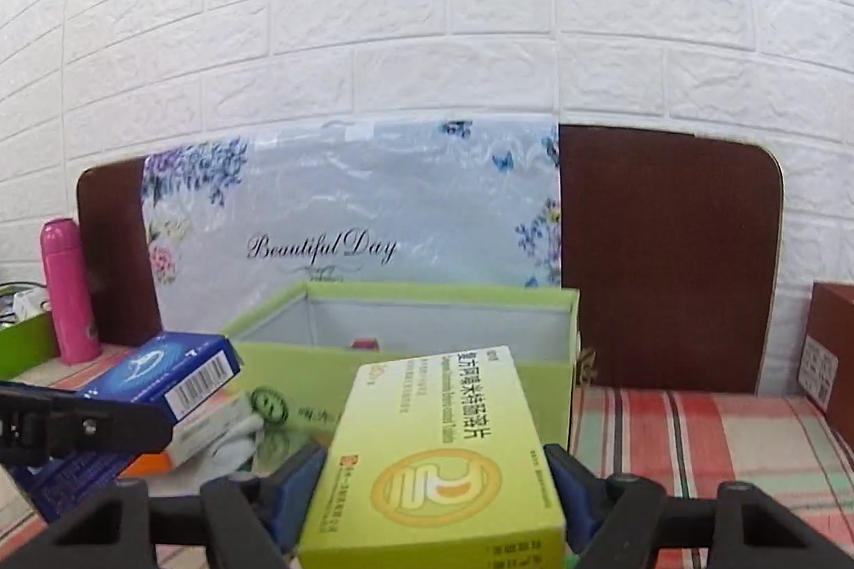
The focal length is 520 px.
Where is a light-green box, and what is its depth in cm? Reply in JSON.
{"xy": [287, 396], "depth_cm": 38.4}
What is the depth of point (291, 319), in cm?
50.3
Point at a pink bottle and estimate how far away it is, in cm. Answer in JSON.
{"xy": [64, 261], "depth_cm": 55.7}
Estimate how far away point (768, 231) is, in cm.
39.1
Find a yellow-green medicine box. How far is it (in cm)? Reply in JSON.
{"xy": [433, 496], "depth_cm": 11.1}
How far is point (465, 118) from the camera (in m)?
0.459
